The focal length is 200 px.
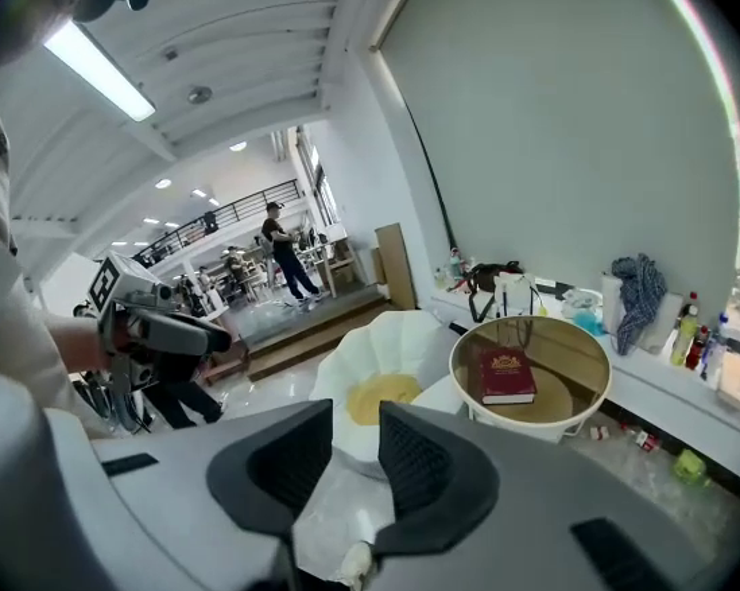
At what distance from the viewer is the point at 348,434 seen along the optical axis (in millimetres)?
871

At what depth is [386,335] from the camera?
1.286m

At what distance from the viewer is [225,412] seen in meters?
1.506

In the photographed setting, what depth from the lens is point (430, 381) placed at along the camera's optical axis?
97.2 cm

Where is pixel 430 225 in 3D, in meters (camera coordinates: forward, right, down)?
(1.682, 0.524, -0.604)

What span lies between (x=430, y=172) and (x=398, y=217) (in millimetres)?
514

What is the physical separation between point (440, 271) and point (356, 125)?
1.797 meters

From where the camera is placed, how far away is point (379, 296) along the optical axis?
2745 mm

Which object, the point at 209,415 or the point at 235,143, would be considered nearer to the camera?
the point at 209,415

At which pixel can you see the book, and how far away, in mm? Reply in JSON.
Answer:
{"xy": [508, 374], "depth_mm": 577}

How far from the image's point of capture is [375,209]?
7.672 feet

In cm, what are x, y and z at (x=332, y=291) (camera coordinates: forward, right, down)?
(301.6, -56.7, -6.3)

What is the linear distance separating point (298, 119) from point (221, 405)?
136.89 inches

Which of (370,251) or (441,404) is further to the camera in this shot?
(370,251)

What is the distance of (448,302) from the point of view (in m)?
1.675

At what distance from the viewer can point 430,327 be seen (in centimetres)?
113.2

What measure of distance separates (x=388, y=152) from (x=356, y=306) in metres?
1.771
